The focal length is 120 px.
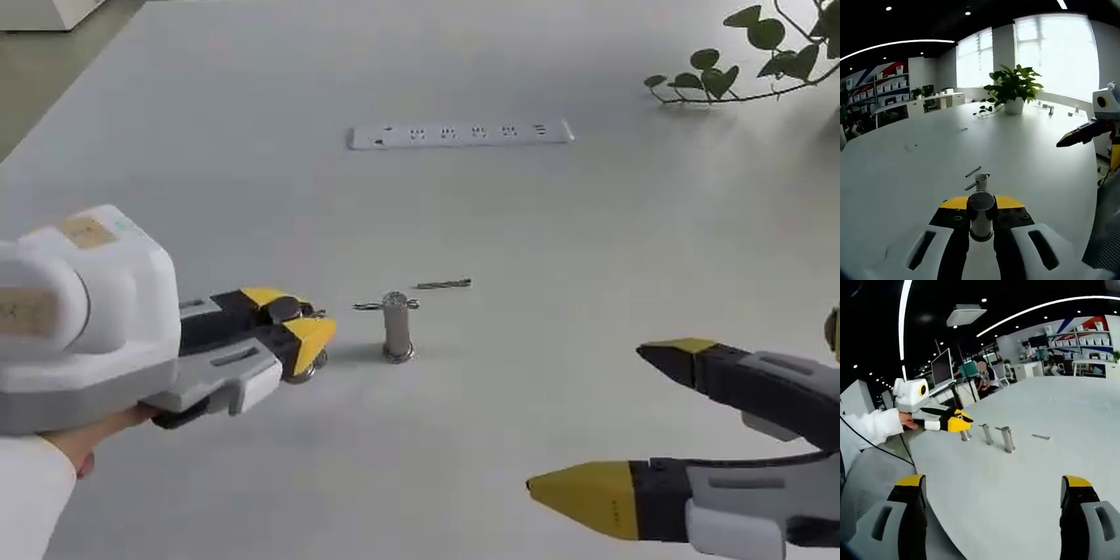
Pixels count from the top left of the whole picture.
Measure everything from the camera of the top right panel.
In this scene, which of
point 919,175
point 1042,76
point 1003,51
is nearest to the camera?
point 919,175

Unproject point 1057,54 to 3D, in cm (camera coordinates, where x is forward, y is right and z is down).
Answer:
(160.6, 148.9, -166.0)

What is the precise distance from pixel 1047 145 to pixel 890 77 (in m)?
5.583

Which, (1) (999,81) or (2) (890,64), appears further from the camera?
(2) (890,64)

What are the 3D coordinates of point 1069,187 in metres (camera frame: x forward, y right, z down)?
(0.227, 0.218, 0.113)

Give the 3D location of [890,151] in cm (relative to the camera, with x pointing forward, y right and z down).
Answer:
(39.8, -35.4, 4.5)

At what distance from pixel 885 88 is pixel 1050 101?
5.460 meters

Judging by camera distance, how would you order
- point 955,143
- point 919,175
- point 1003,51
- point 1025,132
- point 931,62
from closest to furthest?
point 919,175 → point 955,143 → point 1025,132 → point 1003,51 → point 931,62

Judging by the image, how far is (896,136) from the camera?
0.538 meters

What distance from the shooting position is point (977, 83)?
343.7cm

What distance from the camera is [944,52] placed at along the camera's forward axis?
4123mm

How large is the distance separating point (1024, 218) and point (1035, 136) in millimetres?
480

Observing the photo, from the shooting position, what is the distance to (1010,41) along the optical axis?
6.923 feet

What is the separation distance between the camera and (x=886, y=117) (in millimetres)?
3620

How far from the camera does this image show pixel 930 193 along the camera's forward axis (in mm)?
235

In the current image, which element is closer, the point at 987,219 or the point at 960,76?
the point at 987,219

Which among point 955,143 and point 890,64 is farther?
point 890,64

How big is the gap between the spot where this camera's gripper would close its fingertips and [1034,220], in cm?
13.7

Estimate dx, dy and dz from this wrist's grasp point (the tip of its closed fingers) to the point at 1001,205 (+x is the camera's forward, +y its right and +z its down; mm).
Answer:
(-28, 14, -10)

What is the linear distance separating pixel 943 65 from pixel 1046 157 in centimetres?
546.9

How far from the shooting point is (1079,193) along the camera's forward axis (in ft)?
0.660

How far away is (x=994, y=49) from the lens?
2477 millimetres

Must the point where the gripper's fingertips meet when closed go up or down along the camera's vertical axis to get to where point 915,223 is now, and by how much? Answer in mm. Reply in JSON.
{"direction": "down", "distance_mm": 90}

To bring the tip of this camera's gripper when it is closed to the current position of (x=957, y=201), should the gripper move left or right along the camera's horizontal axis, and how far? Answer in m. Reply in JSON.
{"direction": "left", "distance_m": 0.022}

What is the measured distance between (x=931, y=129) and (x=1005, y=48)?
110.31 inches

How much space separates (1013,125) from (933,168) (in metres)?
0.459

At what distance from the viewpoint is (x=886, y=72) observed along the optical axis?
11.254ft
